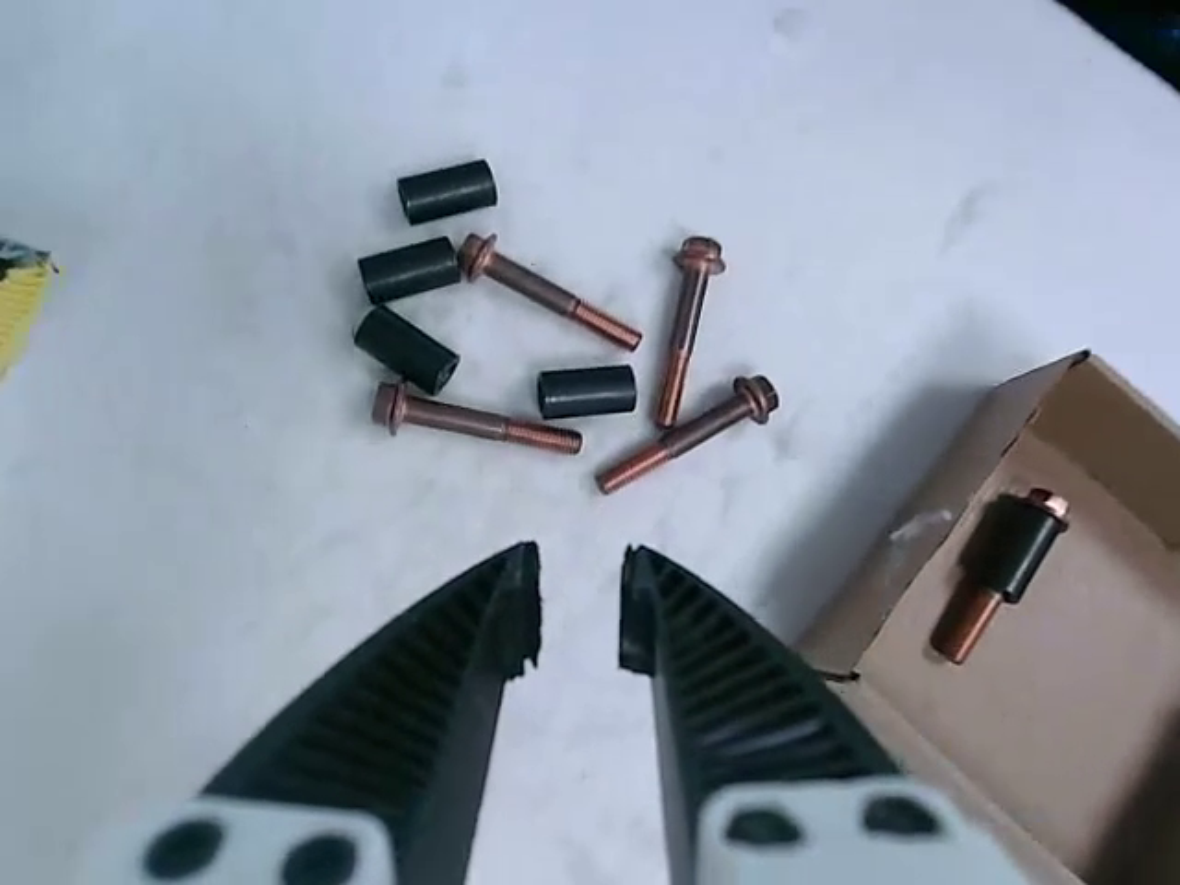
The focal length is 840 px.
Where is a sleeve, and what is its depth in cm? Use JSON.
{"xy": [587, 391], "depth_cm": 30.0}
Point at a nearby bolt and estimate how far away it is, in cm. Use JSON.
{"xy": [686, 426], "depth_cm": 30.9}
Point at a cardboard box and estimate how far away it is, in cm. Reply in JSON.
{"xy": [1125, 719], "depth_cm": 31.6}
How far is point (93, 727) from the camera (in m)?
0.271
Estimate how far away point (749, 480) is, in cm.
31.8
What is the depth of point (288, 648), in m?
0.284
